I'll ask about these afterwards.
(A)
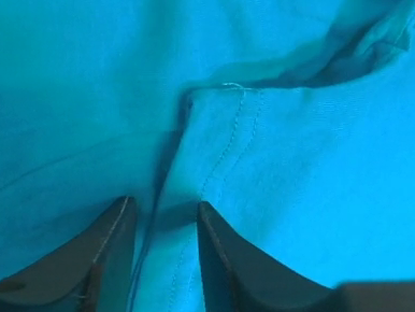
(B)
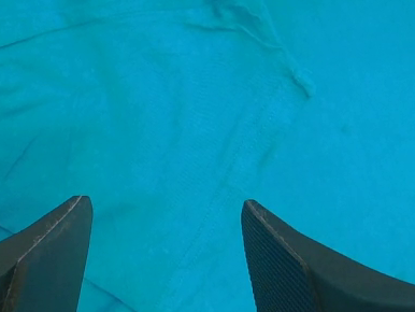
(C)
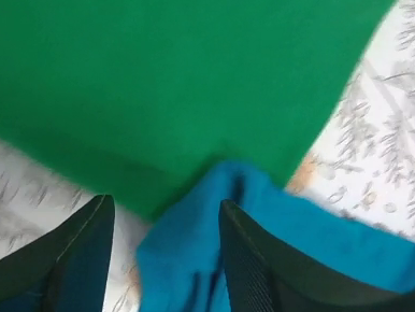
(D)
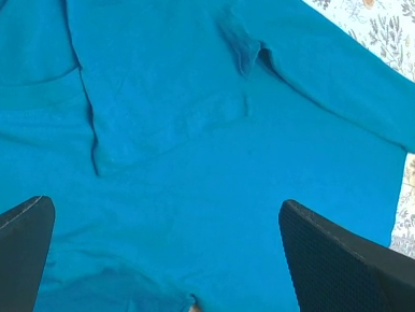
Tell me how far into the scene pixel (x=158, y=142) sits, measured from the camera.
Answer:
About 35.4cm.
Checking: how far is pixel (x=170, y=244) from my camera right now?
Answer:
About 37.7cm.
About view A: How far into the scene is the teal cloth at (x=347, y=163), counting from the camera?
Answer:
About 19.1cm.
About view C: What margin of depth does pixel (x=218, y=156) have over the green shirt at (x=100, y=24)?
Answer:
About 2.5cm.
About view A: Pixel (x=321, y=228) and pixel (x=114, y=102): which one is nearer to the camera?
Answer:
Pixel (x=114, y=102).
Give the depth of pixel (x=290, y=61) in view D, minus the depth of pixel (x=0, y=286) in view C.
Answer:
38.2cm.
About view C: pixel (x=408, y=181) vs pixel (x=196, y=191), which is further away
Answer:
Pixel (x=408, y=181).
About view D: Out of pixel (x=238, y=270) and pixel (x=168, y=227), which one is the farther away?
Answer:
Pixel (x=238, y=270).
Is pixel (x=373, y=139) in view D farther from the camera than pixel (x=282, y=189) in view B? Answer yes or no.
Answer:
Yes.
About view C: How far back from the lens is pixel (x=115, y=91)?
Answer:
About 16.3cm.
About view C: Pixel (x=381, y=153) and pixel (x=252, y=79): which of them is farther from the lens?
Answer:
Pixel (x=381, y=153).
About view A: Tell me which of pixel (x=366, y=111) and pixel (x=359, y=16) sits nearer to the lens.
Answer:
Pixel (x=359, y=16).
